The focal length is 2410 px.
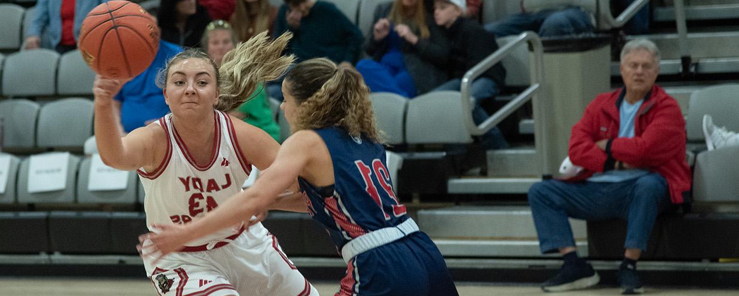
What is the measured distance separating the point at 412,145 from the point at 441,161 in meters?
0.55

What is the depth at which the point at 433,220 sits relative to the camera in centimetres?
1351

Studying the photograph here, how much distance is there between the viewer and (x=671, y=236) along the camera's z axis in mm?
12359

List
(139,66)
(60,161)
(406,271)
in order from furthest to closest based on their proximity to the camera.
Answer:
1. (60,161)
2. (139,66)
3. (406,271)

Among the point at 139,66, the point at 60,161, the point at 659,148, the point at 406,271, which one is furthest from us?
the point at 60,161

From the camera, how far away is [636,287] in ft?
39.5

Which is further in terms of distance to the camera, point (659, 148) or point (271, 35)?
point (271, 35)

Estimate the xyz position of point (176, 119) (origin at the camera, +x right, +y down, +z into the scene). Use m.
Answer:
(-0.53, -0.08, 6.63)

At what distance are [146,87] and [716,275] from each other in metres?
3.85

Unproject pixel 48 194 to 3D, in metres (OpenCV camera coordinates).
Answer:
(-1.96, 0.28, 14.68)

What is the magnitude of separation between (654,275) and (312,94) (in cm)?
684

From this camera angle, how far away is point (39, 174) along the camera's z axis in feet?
48.2

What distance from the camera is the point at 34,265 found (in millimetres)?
15026

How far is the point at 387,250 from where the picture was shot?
19.3ft

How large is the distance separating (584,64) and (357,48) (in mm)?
2121

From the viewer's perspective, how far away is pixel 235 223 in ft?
19.0

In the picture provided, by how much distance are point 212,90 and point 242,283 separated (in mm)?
534

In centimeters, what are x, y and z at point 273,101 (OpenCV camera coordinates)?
(-57, -27, 1442)

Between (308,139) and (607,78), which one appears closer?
(308,139)

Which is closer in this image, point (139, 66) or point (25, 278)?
point (139, 66)

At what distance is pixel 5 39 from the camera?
60.7ft

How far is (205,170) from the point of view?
21.8ft

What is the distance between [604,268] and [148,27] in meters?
6.05
